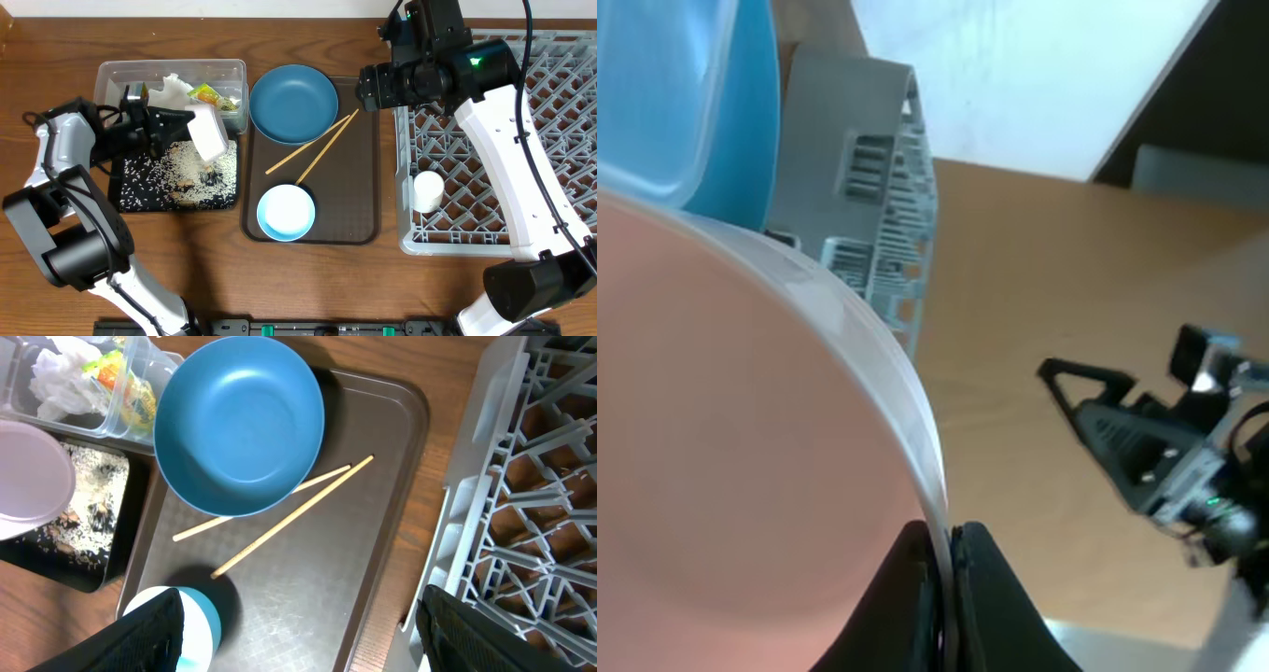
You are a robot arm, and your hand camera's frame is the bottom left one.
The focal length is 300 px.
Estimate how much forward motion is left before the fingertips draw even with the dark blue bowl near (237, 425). about 12.3 in
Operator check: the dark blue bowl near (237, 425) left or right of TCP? left
